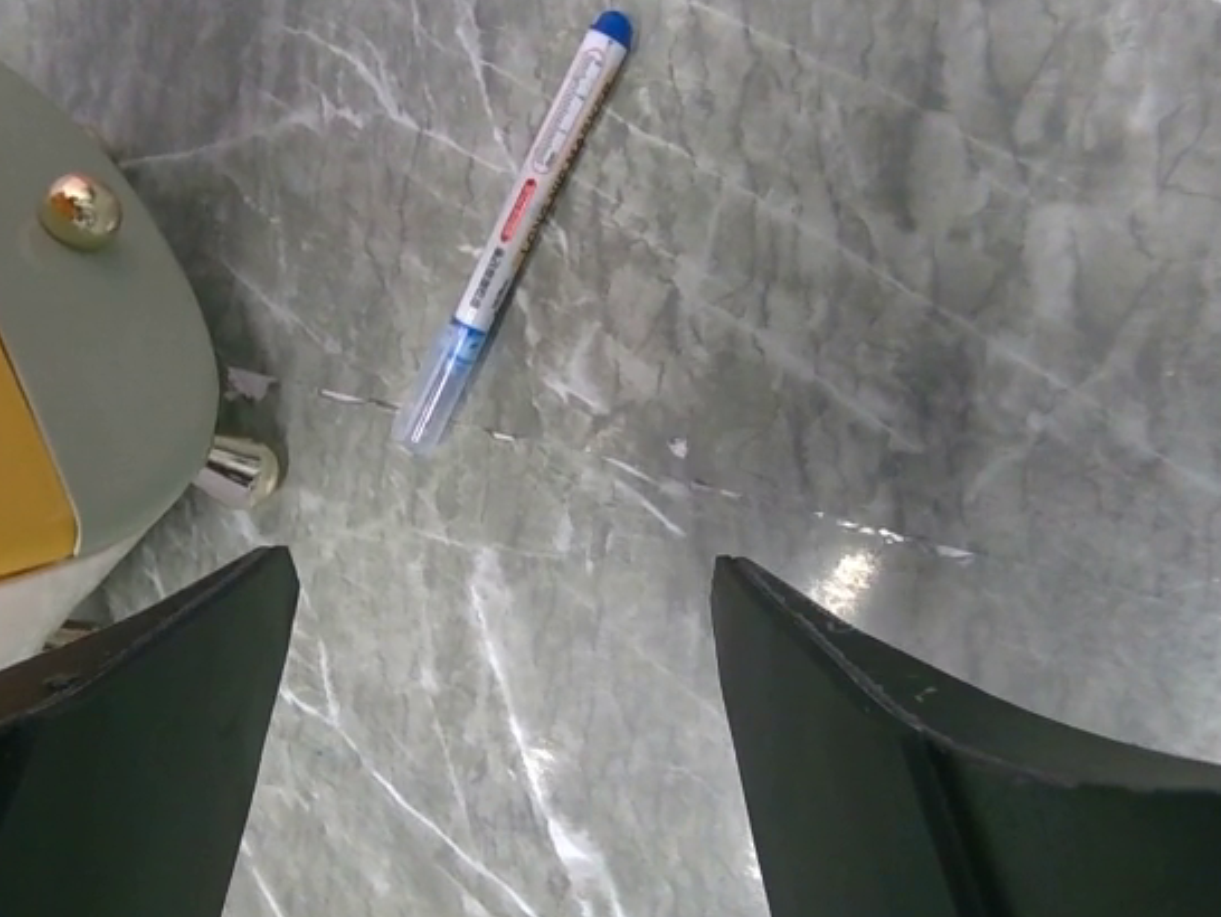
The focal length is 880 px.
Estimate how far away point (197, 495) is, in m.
0.332
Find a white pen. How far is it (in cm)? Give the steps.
Location: (421, 419)
Endpoints: (408, 448), (623, 13)
Size in pixels = sqrt((623 - 408)**2 + (448 - 13)**2) = 485 px
True size ~ 13.5 cm
Depth = focal length * true size / size in pixels = 880 * 13.5 / 485 = 24.5 cm
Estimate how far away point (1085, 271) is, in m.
0.188
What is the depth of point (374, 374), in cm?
28.8
